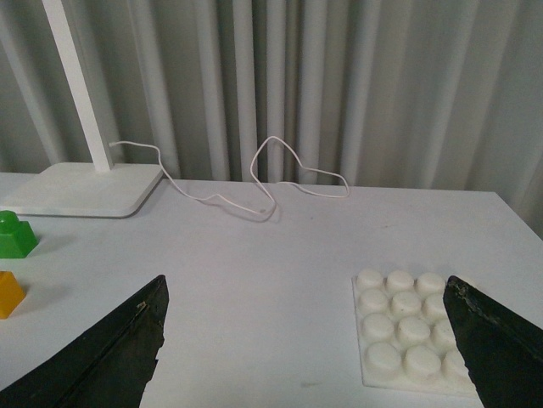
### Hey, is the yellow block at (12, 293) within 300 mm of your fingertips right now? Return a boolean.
false

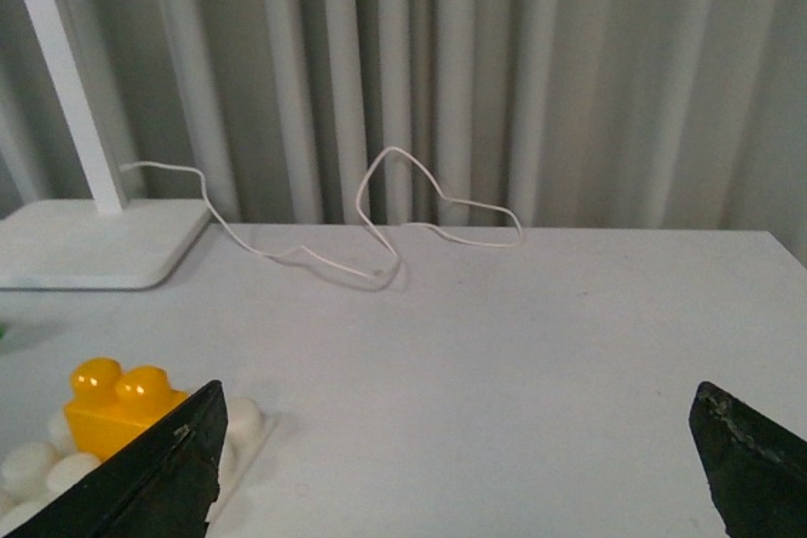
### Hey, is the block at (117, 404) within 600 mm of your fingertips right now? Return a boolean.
true

